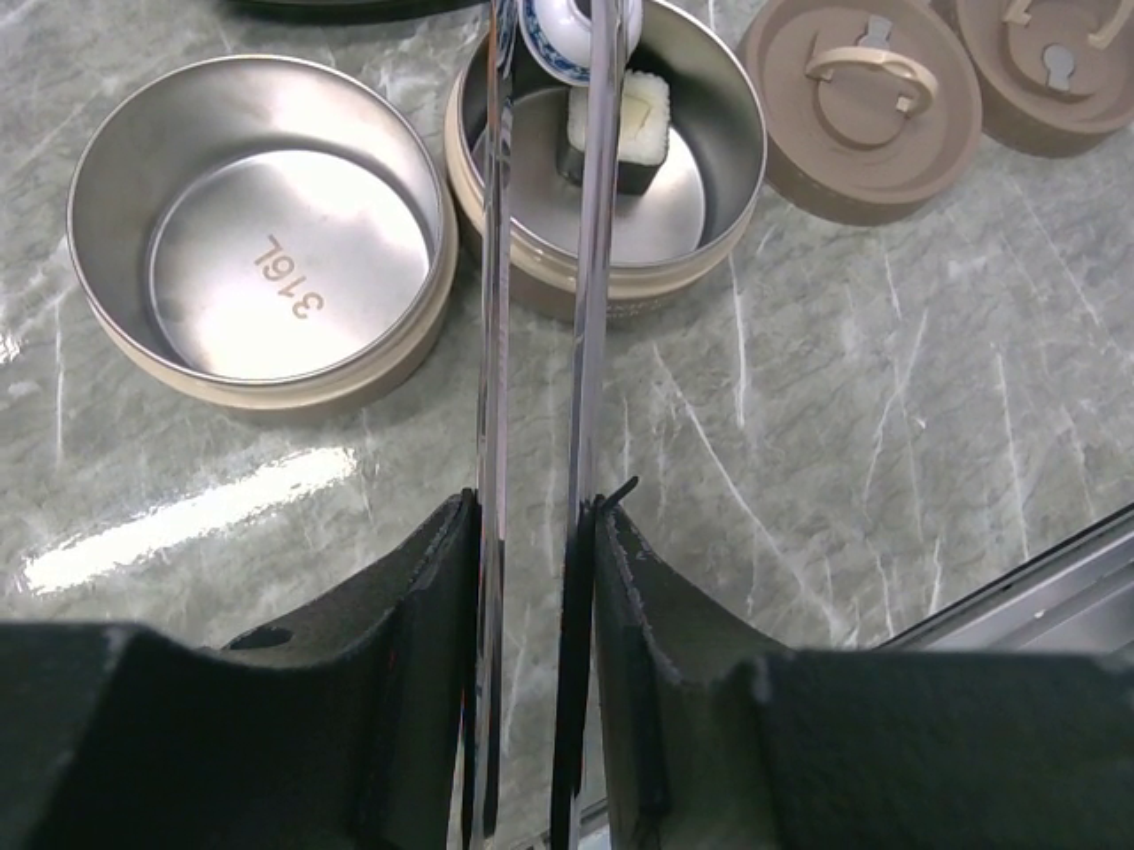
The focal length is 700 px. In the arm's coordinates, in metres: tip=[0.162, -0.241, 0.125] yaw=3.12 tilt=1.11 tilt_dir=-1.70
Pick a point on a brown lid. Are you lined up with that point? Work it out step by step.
Brown lid: pixel (869, 89)
Spot straight below the gripper: (483, 540)
Error right in the picture: about 0.161 m
Error up in the picture: about 0.202 m
Picture right, in the arm's axes = (cos(yaw), sin(yaw)) = (cos(3.12), sin(3.12)) = (-1.000, 0.022)
Picture up, in the arm's axes = (-sin(yaw), cos(yaw)) = (-0.022, -1.000)
Move = error right * picture right + error up * picture up = 0.161 * (-1.000, 0.022) + 0.202 * (-0.022, -1.000) = (-0.165, -0.198) m
Target = tip + move = (0.162, -0.241) + (-0.165, -0.198) = (-0.003, -0.439) m
Length of the move = sqrt((-0.165)^2 + (-0.198)^2) = 0.258 m
Lined up (within 0.02 m)? 0.258 >= 0.02, so no
